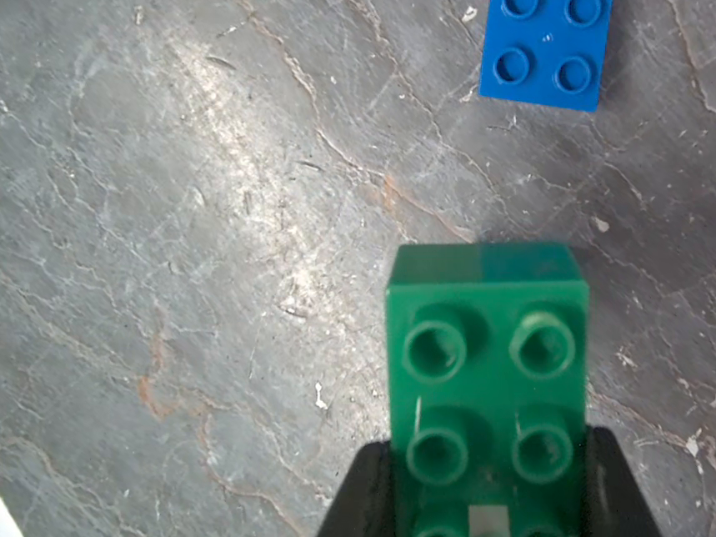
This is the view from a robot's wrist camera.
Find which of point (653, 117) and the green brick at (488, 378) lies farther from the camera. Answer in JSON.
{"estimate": "point (653, 117)"}

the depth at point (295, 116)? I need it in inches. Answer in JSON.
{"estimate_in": 7}

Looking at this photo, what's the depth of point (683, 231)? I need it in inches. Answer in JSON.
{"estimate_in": 6}

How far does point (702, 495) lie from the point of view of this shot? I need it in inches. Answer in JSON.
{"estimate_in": 7}

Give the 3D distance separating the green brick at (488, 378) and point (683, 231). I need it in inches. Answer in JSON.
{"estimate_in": 4}

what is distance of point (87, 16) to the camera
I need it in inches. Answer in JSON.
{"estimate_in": 7}

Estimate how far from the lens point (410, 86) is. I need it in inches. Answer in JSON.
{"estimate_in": 6}

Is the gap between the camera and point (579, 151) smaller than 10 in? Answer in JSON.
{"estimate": true}

